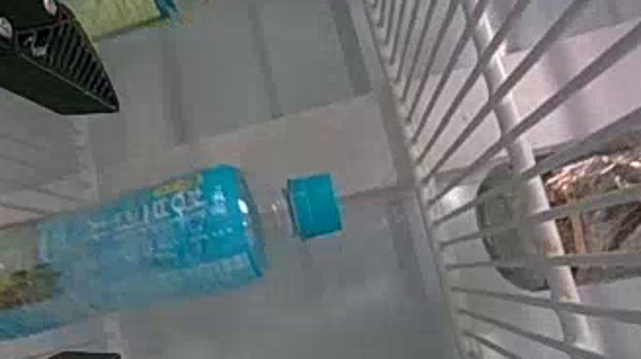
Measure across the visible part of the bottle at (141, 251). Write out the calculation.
Physical size ≈ 5.6 cm
Edges: (125, 194), (156, 302)
Size in the image = sqrt((156 - 125)^2 + (302 - 194)^2) = 112 px
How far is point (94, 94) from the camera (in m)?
0.15
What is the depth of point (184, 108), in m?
0.41
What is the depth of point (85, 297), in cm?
20.8
